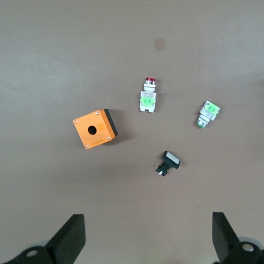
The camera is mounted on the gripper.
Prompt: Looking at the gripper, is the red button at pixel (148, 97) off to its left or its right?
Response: For the red button at pixel (148, 97), it's left.

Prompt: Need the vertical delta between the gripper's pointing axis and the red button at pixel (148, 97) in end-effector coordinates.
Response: It's 12.3 centimetres up.

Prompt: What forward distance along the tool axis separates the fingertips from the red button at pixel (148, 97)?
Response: About 37.6 centimetres along the axis.

